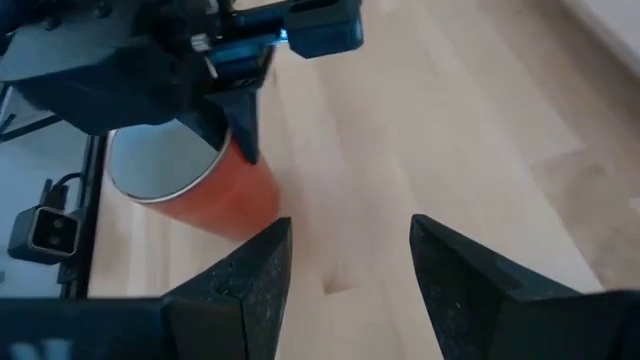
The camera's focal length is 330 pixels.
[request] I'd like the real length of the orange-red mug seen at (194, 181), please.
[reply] 134 millimeters
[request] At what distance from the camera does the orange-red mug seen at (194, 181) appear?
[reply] 196 millimeters
